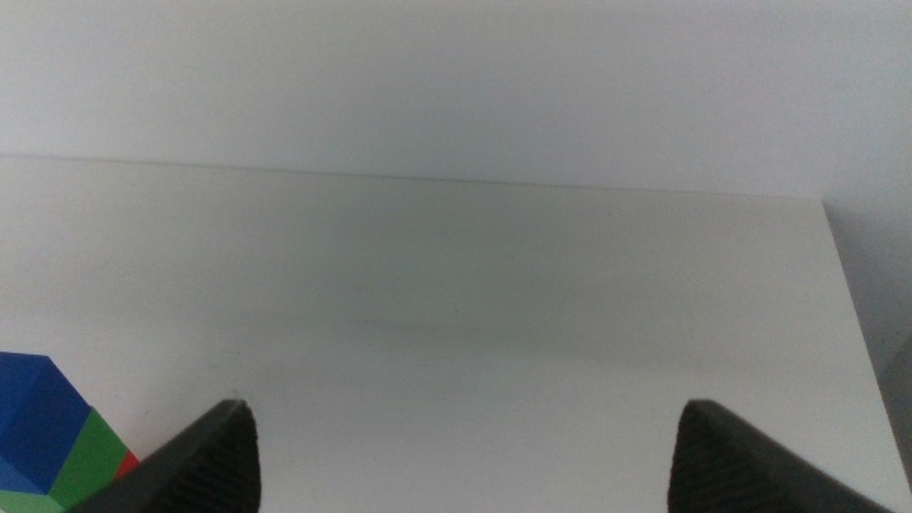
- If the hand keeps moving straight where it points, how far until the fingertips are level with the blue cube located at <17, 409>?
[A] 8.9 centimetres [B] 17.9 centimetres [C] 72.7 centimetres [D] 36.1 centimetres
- B
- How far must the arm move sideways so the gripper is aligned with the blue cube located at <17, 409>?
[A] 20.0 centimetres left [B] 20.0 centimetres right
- A
